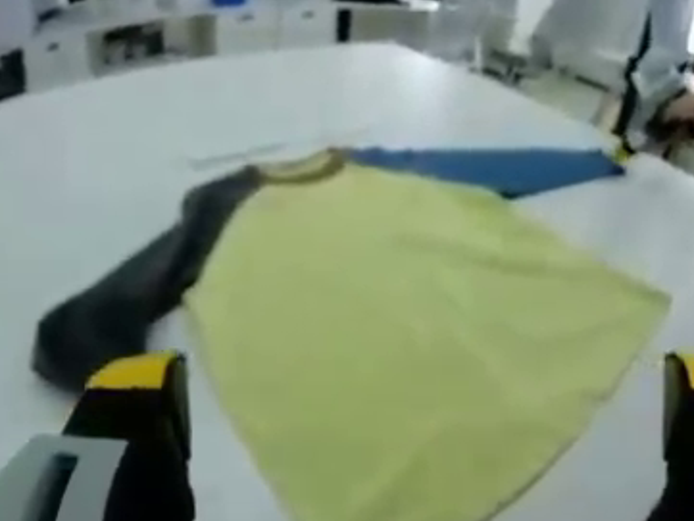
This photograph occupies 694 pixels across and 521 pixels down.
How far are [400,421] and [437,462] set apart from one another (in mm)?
37

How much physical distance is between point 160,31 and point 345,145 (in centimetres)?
469.4

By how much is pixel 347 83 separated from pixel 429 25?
217.9 cm

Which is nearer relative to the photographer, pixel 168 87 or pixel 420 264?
pixel 420 264

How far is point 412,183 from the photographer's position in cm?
47.9

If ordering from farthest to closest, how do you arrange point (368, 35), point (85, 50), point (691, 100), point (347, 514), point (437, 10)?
point (368, 35) → point (437, 10) → point (85, 50) → point (691, 100) → point (347, 514)

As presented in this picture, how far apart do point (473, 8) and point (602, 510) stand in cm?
281.0

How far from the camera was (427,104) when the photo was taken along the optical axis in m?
0.722

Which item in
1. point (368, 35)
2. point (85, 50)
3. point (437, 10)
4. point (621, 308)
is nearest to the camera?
point (621, 308)

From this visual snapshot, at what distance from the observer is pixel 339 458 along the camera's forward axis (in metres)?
0.230

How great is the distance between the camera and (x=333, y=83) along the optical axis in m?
0.791

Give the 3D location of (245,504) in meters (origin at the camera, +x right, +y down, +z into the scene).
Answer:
(-0.065, 0.145, 0.205)

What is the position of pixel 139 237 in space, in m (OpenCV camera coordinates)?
(-0.216, -0.014, 0.384)

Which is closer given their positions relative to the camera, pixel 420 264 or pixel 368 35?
pixel 420 264

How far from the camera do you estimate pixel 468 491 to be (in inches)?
8.27

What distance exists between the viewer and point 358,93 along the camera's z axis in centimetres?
75.0

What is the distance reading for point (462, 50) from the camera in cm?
241.6

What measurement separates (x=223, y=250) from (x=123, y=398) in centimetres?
28.7

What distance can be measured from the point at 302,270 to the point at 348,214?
97 mm

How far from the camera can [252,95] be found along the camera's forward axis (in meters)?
0.722

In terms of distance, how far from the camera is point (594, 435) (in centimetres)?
22.8

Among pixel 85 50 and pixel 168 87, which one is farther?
pixel 85 50

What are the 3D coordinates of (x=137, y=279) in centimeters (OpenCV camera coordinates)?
(-18.3, 2.4, 32.3)
